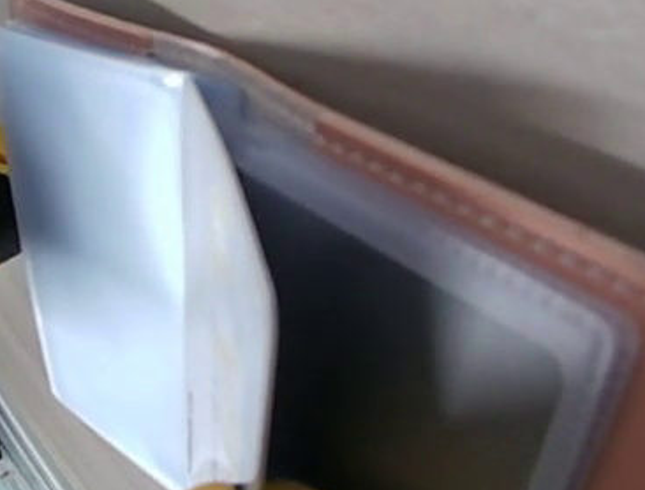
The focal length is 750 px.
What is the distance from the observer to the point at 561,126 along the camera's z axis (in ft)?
0.22

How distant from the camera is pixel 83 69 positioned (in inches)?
4.39

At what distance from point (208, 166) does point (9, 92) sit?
2.41 inches

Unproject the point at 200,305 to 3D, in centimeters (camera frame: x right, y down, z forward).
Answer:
(-1.7, 0.9, 10.6)

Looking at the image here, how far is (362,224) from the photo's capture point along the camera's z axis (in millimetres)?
80

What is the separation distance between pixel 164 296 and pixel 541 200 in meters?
0.07

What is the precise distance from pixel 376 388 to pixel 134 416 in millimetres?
73

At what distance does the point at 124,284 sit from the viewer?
0.412ft

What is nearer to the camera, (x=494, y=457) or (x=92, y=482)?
(x=494, y=457)

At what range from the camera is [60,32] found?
125 mm

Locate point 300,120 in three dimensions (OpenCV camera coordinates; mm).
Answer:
(-3, -15, 88)

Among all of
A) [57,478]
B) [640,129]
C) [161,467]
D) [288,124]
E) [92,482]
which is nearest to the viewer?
[640,129]

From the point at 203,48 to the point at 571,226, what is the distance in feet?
0.20

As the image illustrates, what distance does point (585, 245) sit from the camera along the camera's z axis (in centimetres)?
6.5

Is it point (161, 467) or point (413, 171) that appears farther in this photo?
point (161, 467)

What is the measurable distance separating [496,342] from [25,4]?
11.6cm

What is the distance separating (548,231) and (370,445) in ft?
0.12

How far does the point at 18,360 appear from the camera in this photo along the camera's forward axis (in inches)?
9.90

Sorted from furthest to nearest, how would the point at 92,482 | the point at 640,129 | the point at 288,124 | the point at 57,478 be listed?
the point at 57,478 > the point at 92,482 > the point at 288,124 > the point at 640,129

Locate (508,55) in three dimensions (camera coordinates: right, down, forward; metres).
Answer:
(0.018, -0.018, 0.070)

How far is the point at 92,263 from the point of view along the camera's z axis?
13.1 cm

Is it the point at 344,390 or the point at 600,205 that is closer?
the point at 600,205

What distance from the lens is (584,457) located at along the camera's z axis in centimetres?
6.7
